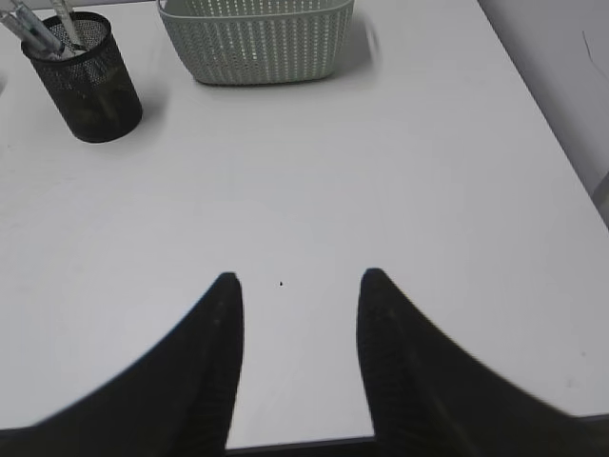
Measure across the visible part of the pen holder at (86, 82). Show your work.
Real span ≈ 7.7 cm
Opposite edges: (47, 92), (118, 49)
Span in pixels = √((118 - 47)² + (92 - 49)²) = 83 px
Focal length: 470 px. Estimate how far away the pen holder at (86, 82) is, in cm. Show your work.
Depth = focal length × real span / span in pixels = 470 × 7.7 / 83 = 43.6 cm
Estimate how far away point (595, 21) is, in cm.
46.2
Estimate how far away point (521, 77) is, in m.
0.504
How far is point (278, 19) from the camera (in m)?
0.454
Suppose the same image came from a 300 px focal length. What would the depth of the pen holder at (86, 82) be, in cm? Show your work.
Depth = focal length × real span / span in pixels = 300 × 7.7 / 83 = 27.8 cm
